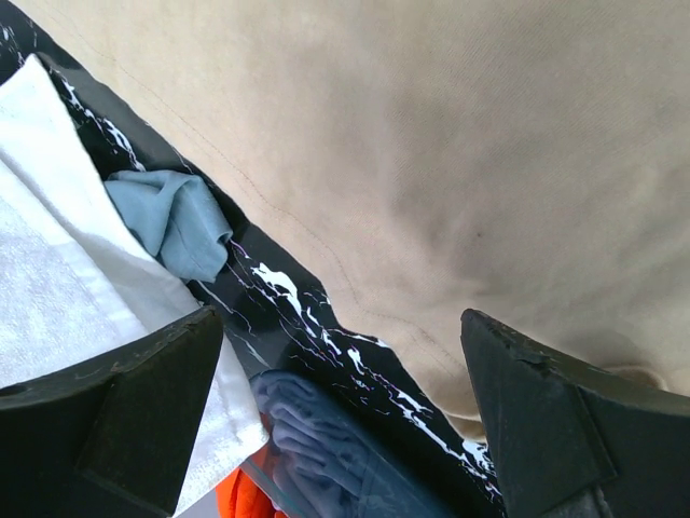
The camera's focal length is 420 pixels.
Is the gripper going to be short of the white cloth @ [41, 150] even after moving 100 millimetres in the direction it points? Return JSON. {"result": true}
